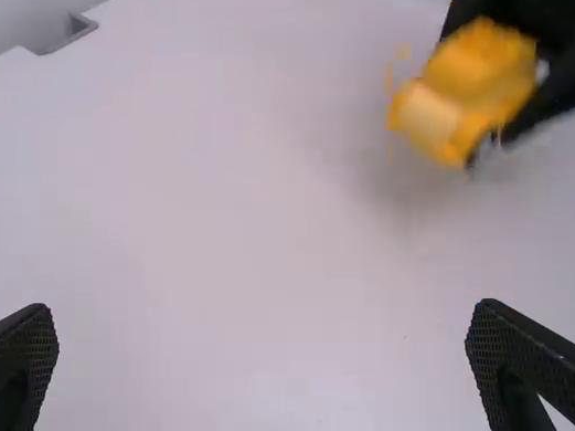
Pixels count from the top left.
What's the move from fingertips to the taxi, per gripper axis in cm?
Your fingertips get to the taxi if you move the hand 10.8cm right, 0.9cm up and 15.1cm forward.

